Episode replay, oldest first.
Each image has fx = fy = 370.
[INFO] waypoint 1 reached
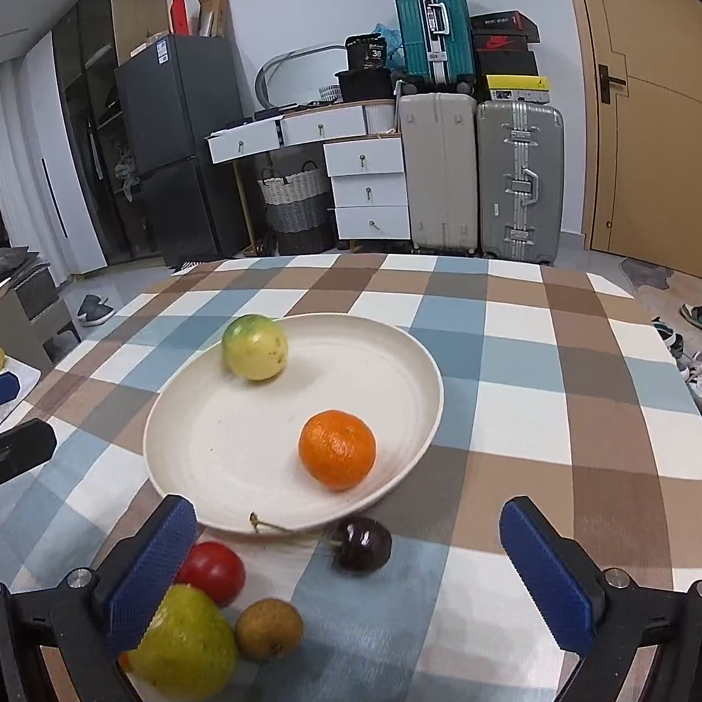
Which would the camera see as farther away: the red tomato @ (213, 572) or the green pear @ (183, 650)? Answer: The red tomato.
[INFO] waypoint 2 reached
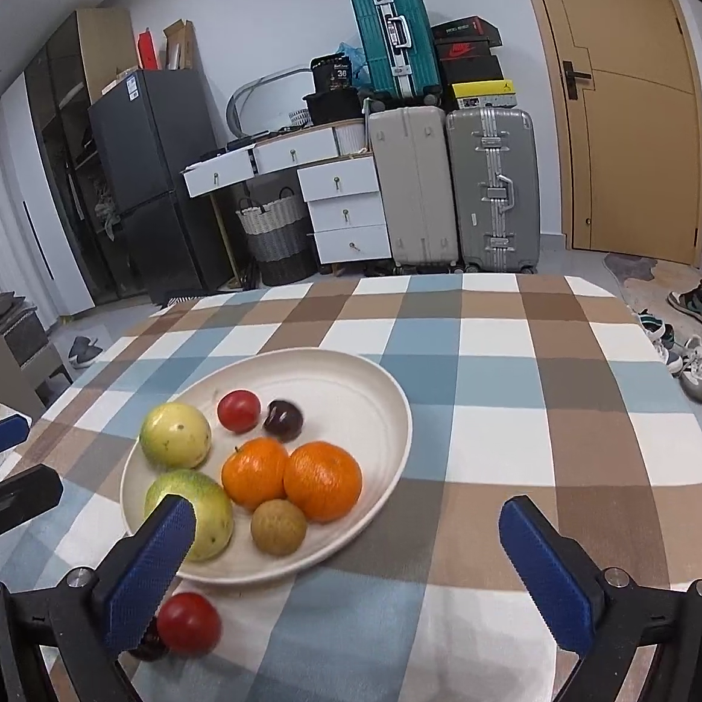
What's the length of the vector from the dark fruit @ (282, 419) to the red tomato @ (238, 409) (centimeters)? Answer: 3.7 cm.
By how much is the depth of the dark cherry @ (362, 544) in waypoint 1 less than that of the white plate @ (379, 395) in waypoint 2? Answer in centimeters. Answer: 9.4 cm.
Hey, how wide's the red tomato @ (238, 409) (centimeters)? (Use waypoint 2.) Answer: 3.2 cm.
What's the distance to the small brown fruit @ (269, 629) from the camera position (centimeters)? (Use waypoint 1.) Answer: 12.8 cm.
